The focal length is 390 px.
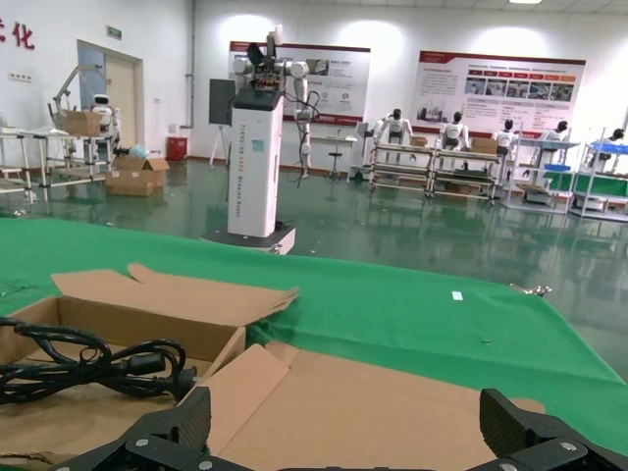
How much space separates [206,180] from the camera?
6.096 metres

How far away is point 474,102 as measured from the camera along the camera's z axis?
6529 millimetres

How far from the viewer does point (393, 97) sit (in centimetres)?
673.5

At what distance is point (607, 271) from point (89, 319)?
4249 mm

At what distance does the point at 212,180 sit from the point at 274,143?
3845 mm

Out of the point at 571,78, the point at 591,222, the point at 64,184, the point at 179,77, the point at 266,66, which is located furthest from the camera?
the point at 179,77

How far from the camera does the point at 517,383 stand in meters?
0.462

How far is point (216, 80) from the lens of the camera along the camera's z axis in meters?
6.891

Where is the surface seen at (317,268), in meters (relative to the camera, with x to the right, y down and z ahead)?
(0.003, 0.061, 0.768)

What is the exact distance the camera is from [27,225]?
0.881m

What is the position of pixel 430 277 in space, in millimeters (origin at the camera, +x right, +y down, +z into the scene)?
(228, 79, 768)

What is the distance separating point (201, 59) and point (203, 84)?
1.480 feet

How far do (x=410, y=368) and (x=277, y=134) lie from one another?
2.316 metres

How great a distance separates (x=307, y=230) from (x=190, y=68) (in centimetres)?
519.5

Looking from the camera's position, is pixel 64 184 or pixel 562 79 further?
pixel 562 79

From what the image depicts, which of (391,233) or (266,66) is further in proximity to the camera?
(391,233)

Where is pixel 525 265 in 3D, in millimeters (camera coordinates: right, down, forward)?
(1901, 251, 3469)

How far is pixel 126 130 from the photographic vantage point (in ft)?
20.796

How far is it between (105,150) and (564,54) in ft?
23.967

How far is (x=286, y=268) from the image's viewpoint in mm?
760

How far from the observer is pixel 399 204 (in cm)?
546.5

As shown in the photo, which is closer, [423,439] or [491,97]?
[423,439]

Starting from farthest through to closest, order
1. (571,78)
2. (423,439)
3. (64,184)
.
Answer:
(571,78) → (64,184) → (423,439)
